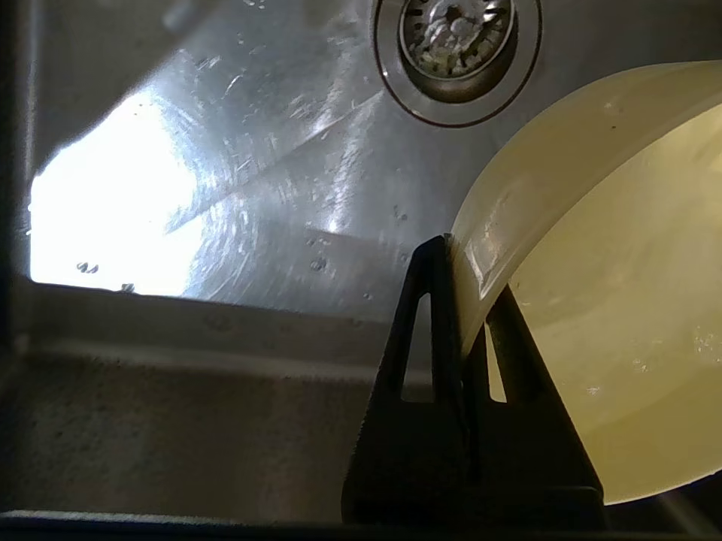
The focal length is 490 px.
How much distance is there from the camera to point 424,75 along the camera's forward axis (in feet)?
1.112

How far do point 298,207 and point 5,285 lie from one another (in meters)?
0.188

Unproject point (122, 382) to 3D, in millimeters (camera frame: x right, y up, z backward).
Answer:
(-156, -75, -337)

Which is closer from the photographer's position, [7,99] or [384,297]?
[7,99]

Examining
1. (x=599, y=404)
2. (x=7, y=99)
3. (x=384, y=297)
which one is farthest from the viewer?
(x=384, y=297)

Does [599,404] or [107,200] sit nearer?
[599,404]

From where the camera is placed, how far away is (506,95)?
35.4 centimetres

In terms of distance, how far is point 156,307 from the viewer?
35.8 centimetres

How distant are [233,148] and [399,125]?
11.5 centimetres

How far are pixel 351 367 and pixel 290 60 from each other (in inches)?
9.04

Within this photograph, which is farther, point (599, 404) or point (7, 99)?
point (7, 99)

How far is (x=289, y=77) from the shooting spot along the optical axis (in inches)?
12.68

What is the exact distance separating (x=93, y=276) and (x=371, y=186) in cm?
19.8

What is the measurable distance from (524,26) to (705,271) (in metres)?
0.254

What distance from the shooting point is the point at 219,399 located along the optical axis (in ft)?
1.111

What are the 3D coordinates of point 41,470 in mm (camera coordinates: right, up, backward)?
(-169, -107, -273)

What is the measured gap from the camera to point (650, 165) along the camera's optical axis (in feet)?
0.462

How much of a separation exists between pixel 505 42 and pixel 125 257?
300mm

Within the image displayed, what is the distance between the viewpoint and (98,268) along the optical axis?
13.43 inches

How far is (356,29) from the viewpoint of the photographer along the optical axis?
319mm

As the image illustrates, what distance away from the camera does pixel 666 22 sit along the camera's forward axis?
35.9 cm

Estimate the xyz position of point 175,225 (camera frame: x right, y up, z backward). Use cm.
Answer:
(-12.3, 3.0, -34.3)

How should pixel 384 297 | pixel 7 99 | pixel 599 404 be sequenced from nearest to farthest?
1. pixel 599 404
2. pixel 7 99
3. pixel 384 297
